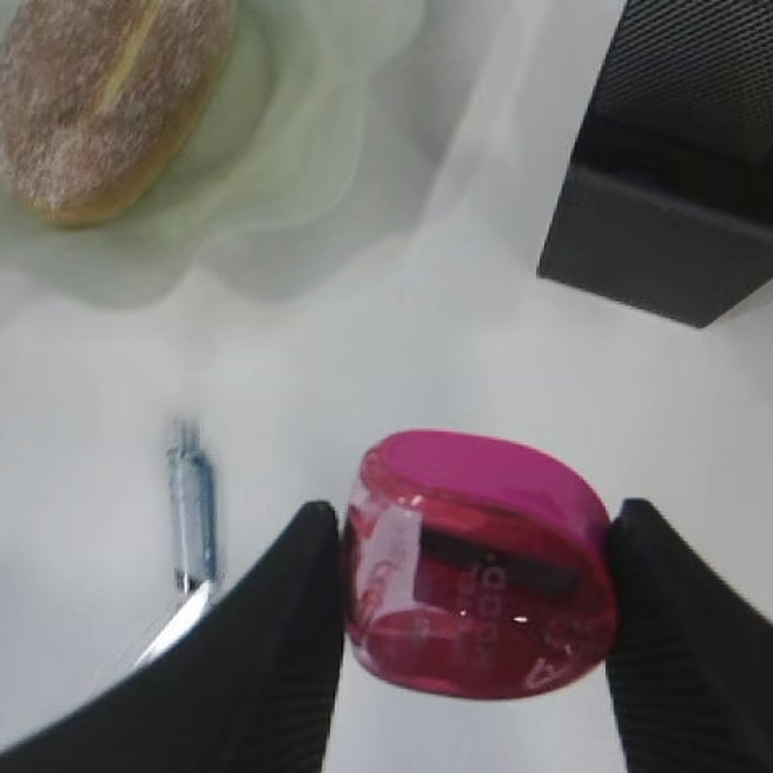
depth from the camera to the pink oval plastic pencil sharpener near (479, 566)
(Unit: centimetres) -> 10.5 cm
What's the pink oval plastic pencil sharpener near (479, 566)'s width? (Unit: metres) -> 0.035 m
